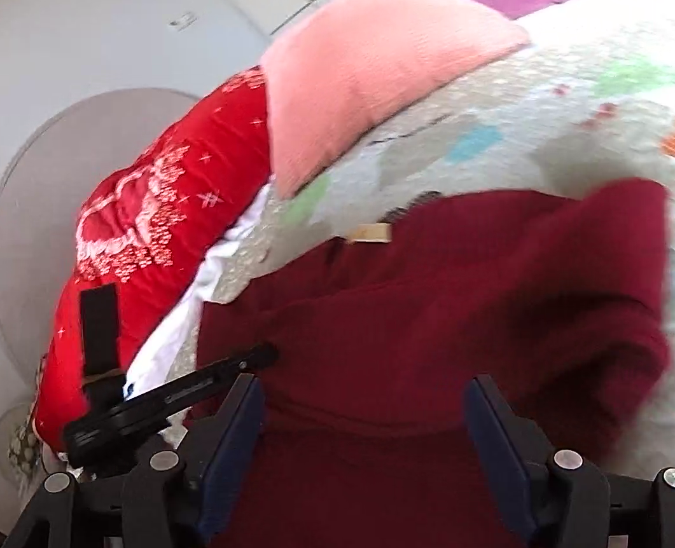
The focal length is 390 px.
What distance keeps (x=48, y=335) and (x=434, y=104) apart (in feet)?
4.989

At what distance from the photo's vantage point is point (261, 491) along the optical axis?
23.9cm

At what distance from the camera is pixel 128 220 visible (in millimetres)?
628

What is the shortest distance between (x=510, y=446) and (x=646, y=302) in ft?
0.393

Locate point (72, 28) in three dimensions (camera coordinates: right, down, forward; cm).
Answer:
(-125.8, -115.0, 125.0)

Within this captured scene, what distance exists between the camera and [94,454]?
0.177 m

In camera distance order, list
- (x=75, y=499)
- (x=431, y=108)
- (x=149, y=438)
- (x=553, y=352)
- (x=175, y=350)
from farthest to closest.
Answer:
1. (x=175, y=350)
2. (x=431, y=108)
3. (x=149, y=438)
4. (x=553, y=352)
5. (x=75, y=499)

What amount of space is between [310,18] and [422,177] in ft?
1.362

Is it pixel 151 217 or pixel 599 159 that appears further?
pixel 151 217

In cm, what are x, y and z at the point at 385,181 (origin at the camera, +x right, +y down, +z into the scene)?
(5.2, -10.0, 41.6)

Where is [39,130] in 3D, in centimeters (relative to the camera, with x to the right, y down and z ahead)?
(-122.3, -58.9, 117.7)

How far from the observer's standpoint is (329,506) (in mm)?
201

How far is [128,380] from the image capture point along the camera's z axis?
60.7 cm

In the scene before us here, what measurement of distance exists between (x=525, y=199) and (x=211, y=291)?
18.49 inches

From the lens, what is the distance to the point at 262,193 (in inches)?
28.47

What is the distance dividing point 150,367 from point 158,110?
144.4 centimetres

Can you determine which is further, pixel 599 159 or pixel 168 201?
pixel 168 201

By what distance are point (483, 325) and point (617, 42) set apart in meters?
0.356

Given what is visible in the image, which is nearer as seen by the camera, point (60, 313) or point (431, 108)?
point (431, 108)

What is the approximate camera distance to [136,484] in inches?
2.46

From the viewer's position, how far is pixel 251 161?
2.256ft

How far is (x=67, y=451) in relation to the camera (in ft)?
0.549

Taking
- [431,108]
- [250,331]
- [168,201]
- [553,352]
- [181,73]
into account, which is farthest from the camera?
[181,73]
